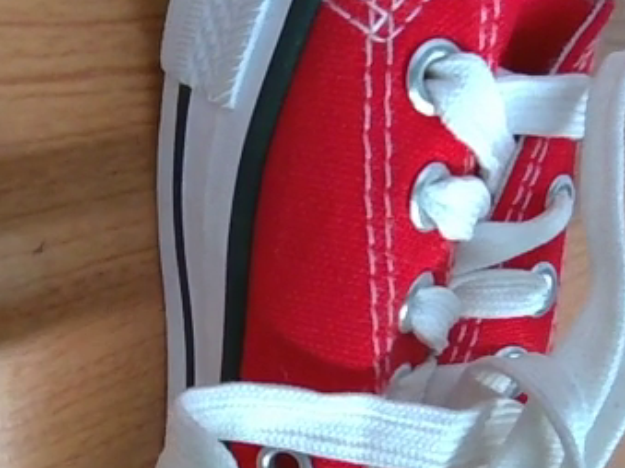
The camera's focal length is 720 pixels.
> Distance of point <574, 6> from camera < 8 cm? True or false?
false
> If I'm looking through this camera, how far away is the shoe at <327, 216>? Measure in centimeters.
Around 9.9 cm.
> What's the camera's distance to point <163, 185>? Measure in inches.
That's 4.7 in.
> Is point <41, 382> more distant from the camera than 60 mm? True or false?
true
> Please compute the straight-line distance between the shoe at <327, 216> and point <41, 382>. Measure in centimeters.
Around 5.5 cm, point to point.
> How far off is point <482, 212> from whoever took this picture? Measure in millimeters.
119 mm, roughly.
